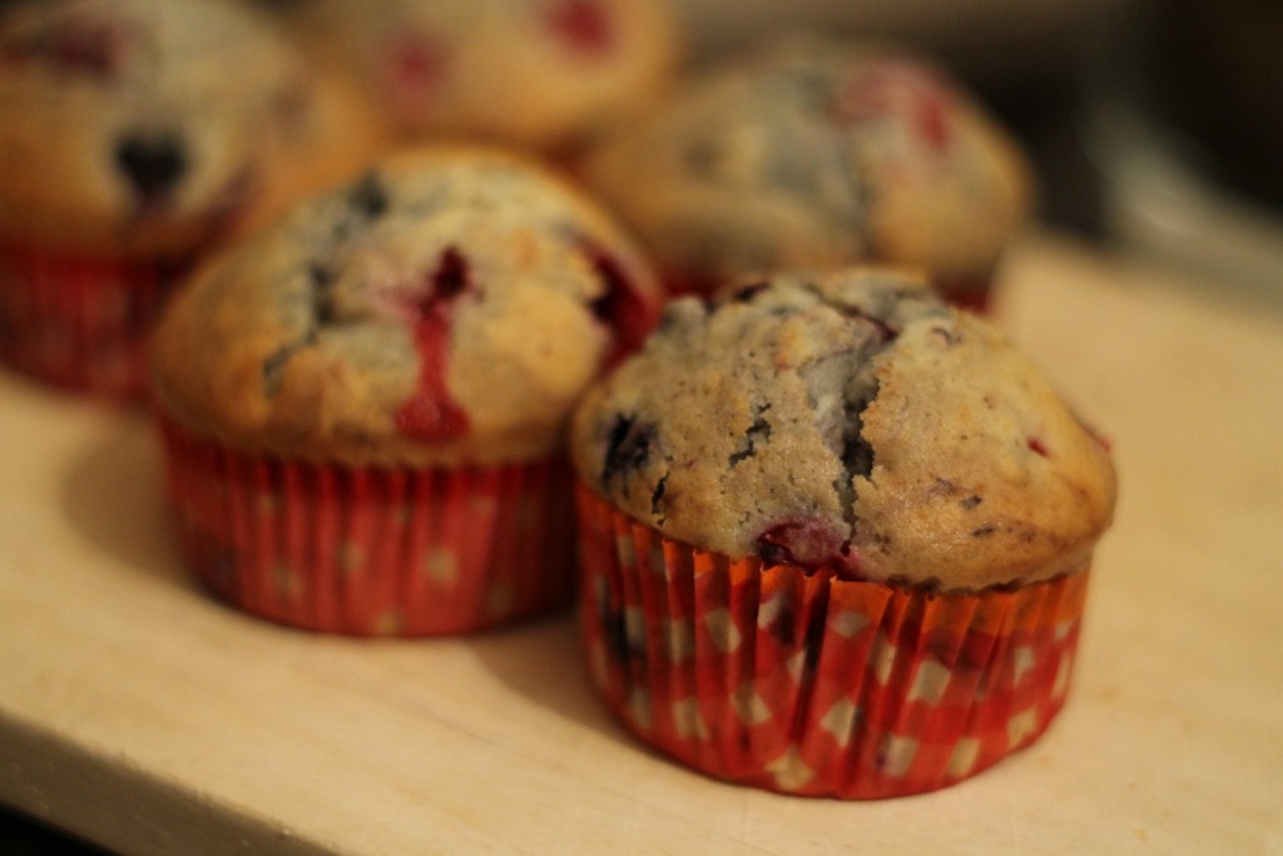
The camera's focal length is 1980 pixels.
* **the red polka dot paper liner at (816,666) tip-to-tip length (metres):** 0.064
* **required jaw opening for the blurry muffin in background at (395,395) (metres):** 0.078
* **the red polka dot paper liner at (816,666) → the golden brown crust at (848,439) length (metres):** 0.030
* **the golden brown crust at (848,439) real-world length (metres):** 0.070
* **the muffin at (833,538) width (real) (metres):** 0.073
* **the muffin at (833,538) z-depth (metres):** 0.250
